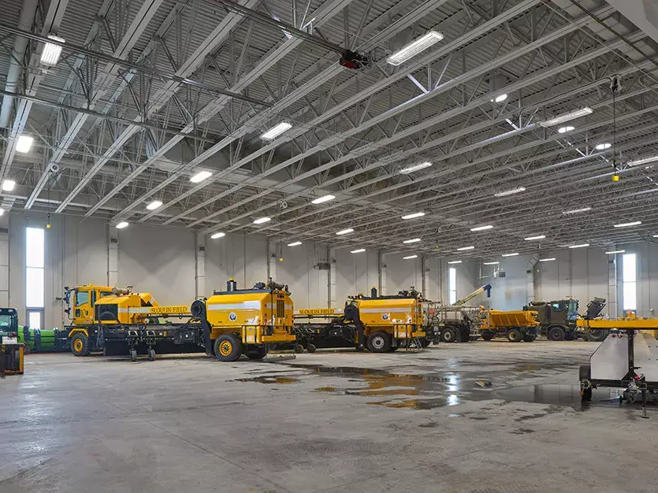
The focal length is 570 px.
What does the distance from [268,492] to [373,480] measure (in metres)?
0.98

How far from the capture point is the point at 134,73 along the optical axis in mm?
13621

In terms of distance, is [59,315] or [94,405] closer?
[94,405]

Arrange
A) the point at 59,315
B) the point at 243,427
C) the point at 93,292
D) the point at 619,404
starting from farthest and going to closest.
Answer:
the point at 59,315 > the point at 93,292 > the point at 619,404 > the point at 243,427

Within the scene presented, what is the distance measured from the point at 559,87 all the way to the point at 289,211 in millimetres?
15770

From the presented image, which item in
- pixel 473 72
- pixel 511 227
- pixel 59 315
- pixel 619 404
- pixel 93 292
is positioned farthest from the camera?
pixel 511 227

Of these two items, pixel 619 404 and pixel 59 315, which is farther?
pixel 59 315

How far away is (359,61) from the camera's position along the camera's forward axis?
11.5 meters

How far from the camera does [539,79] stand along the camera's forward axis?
1258 cm

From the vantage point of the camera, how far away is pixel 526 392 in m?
10.8

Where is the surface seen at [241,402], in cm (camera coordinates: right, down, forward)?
(-153, 272, 995)

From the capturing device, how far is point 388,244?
132 feet

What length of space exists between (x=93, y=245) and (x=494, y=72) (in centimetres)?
2250

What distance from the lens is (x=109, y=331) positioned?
2064 centimetres

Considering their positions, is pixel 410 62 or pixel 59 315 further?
pixel 59 315

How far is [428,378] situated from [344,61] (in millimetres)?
7358

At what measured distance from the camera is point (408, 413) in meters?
8.64

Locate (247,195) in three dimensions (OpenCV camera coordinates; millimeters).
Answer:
(-3911, -2451, 27474)

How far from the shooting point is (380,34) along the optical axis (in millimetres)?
11140

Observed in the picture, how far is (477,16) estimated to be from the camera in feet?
37.3

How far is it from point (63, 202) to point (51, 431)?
20.2 metres

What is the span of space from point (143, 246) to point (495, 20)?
2512 centimetres

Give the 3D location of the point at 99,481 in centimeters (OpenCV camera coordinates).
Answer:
(-209, 214, 520)
